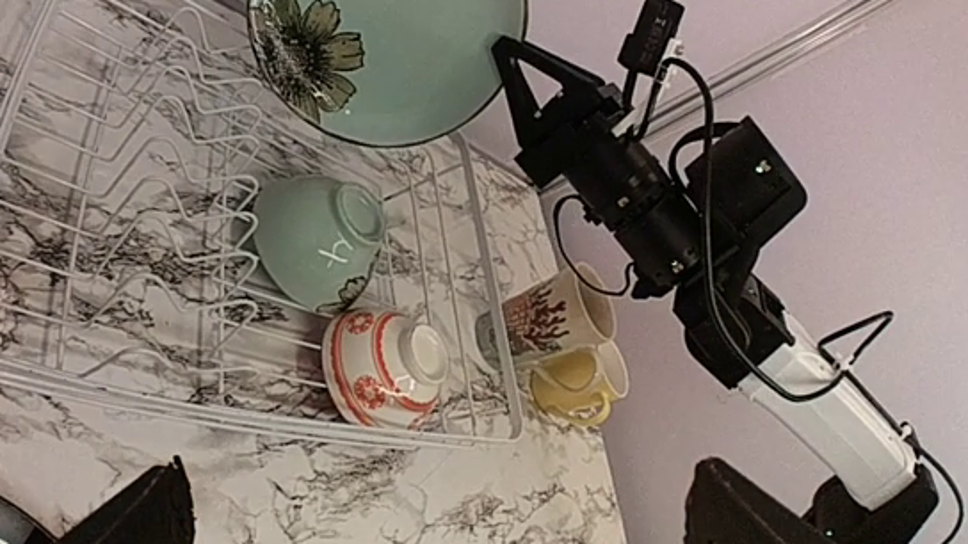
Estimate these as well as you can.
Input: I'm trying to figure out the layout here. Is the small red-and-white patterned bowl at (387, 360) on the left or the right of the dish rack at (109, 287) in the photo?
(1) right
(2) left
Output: 1
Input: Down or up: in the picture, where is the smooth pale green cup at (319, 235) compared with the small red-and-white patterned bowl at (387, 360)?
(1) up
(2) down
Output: 1
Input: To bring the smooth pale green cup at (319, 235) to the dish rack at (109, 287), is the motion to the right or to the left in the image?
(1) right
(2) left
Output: 2
